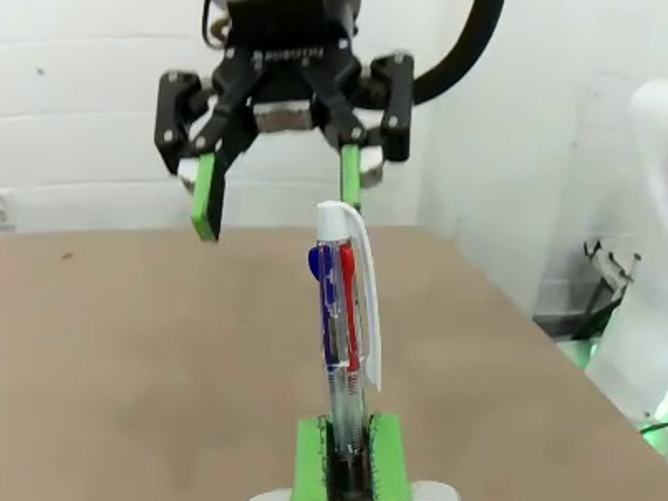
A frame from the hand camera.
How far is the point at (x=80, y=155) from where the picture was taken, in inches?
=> 57.8 inches
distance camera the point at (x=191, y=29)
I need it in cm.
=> 142.1 centimeters
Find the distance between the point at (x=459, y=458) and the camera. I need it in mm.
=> 382 millimeters
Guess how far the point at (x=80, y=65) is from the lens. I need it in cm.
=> 137.6 centimeters
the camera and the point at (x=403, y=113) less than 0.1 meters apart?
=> No
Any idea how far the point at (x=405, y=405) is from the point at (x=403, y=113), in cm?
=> 23.0 centimeters
